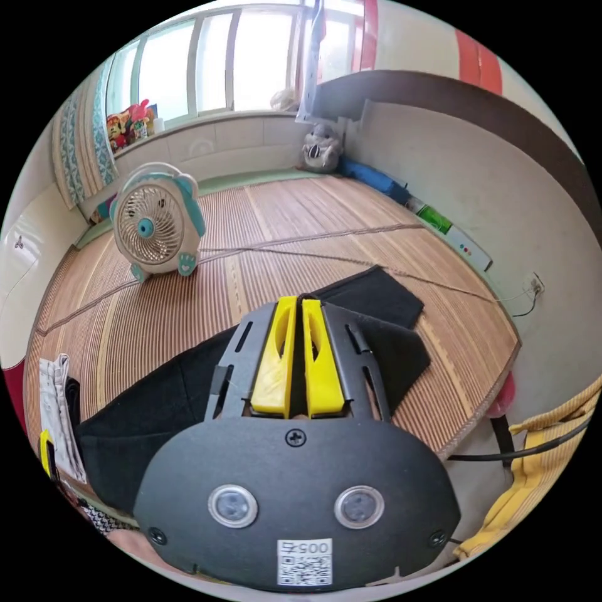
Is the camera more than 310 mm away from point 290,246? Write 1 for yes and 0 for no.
1
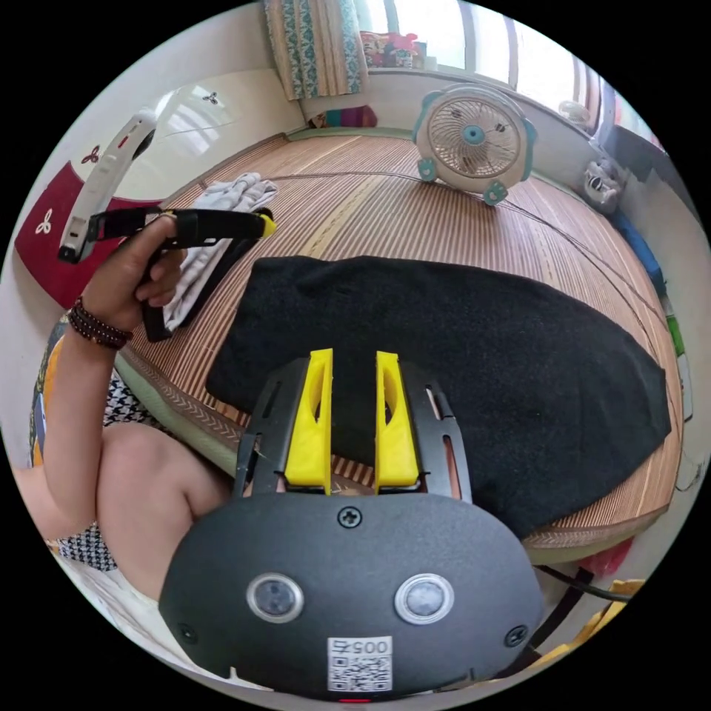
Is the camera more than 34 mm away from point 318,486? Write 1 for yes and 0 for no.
1
